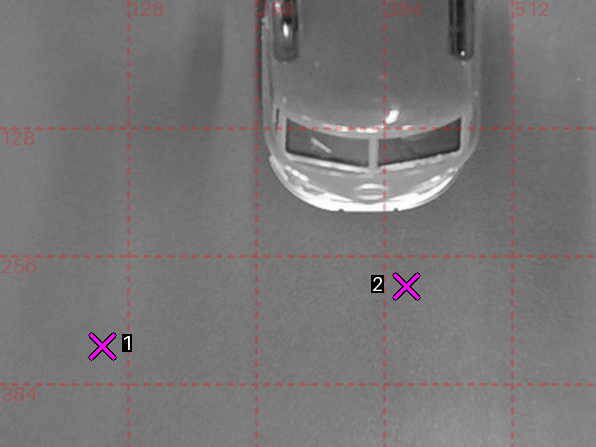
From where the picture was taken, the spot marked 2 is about 163 millimetres away.
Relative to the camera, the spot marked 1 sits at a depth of 169 millimetres.
